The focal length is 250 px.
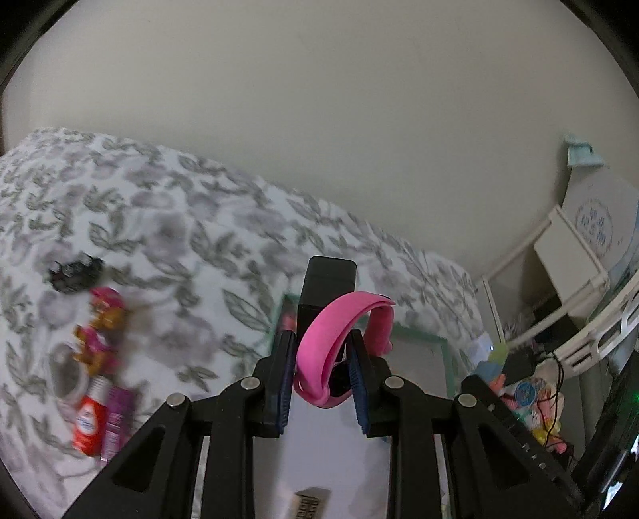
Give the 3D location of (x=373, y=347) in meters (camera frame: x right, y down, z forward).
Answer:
(0.031, 0.041, 0.131)

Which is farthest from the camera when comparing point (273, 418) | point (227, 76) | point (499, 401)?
point (227, 76)

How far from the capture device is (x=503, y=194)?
0.368 m

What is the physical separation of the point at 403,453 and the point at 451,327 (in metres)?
0.372

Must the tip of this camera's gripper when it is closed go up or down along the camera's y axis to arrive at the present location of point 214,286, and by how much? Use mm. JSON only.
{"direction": "up", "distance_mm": 22}

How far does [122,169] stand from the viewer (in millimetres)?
276

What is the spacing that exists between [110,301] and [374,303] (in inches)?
8.30

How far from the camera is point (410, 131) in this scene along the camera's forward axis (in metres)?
0.324

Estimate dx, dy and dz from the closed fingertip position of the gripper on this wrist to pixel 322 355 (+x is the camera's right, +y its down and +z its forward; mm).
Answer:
(2, -2, -35)

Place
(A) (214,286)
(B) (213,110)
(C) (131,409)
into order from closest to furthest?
(C) (131,409) < (A) (214,286) < (B) (213,110)

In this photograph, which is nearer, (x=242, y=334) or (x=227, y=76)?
(x=242, y=334)

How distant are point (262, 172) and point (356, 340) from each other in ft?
1.225

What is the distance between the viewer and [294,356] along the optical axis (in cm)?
10.5

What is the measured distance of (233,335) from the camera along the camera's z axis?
22.2 centimetres

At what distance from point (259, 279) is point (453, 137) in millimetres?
376

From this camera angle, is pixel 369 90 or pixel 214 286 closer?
pixel 214 286

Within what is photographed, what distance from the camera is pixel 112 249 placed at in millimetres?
208

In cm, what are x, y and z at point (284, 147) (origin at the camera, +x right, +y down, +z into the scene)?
(-5.5, -20.9, 36.5)

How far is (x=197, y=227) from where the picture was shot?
273 mm

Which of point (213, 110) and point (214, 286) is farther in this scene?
point (213, 110)

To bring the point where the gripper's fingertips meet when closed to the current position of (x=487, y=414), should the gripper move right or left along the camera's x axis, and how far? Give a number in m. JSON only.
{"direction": "right", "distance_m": 0.054}

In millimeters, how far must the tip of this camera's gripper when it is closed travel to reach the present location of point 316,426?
125

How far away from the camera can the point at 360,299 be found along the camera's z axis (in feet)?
0.364

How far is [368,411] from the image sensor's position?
2.76 inches

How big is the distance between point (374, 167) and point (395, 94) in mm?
133

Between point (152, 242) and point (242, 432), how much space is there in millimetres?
262

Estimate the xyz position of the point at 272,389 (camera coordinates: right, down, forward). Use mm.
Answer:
(-16, 39, 76)
